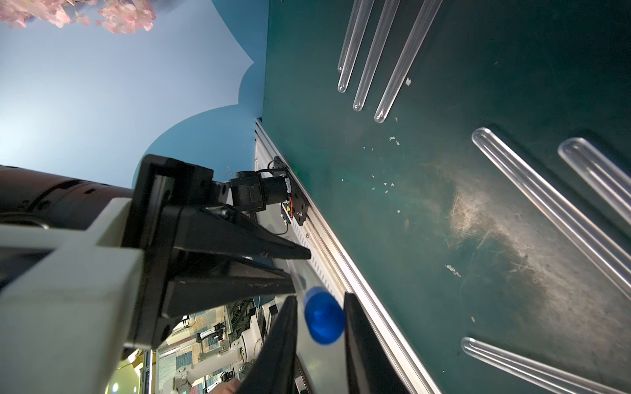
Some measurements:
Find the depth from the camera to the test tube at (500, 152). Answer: 17.8 centimeters
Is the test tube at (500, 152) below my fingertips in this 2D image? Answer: No
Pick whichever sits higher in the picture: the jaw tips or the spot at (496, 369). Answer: The jaw tips
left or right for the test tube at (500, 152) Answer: Right
